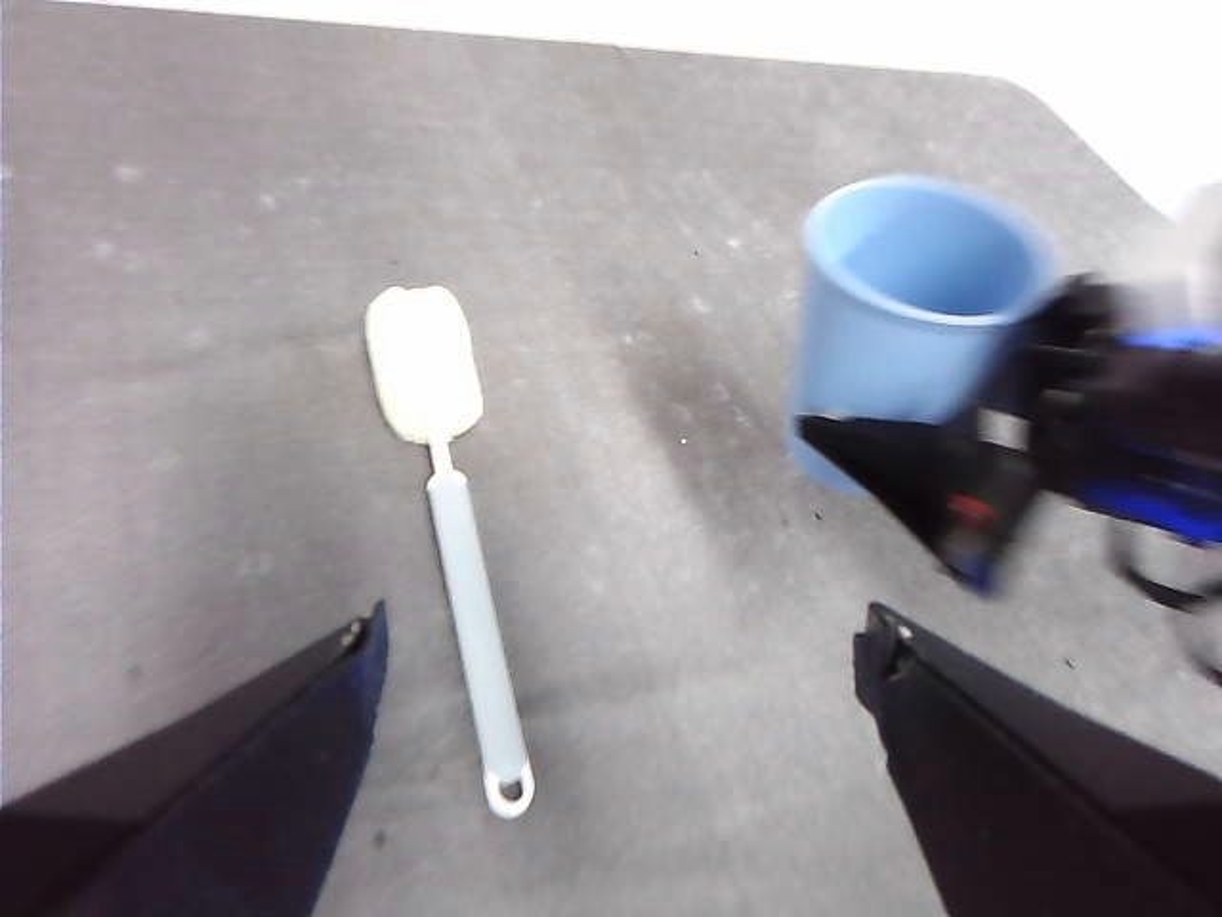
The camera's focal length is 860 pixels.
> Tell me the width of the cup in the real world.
About 0.081 m.
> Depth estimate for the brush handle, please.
It's 0.370 m away.
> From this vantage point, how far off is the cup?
0.358 m or so.
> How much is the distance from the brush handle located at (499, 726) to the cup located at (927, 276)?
The distance is about 0.260 m.
